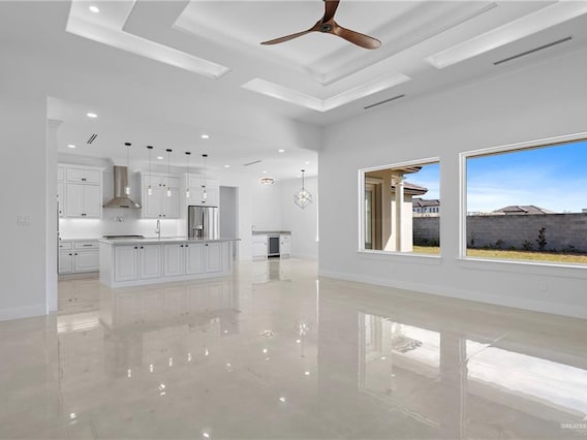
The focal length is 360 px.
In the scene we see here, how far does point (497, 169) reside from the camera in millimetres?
5403

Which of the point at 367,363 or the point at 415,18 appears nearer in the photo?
the point at 367,363

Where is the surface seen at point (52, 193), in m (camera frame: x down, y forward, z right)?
(-0.36, 4.83, -3.27)

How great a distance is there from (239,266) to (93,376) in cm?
692

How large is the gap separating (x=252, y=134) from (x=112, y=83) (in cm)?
240

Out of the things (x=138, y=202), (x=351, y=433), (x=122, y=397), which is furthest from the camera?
(x=138, y=202)

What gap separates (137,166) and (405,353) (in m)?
8.70

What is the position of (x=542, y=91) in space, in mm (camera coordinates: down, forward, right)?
(-1698, 4777, 3278)

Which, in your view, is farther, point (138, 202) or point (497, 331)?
point (138, 202)

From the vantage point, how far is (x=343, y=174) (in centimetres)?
746

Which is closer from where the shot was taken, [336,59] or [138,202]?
[336,59]

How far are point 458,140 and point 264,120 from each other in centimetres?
339

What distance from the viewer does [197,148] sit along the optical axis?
26.0 ft

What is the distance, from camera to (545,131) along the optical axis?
4.76m

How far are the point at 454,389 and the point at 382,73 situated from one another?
4406mm

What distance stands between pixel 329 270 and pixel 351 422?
5669 millimetres

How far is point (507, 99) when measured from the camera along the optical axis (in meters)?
5.08

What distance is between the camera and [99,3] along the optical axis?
3.79 metres

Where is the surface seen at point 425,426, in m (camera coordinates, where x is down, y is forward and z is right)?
(1.18, 2.07, 0.75)

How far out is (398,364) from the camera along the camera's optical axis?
9.74 ft

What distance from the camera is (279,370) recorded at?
9.25 ft

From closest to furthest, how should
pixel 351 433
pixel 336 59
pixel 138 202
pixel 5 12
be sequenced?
pixel 351 433 < pixel 5 12 < pixel 336 59 < pixel 138 202

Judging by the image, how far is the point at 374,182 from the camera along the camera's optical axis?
7.12m
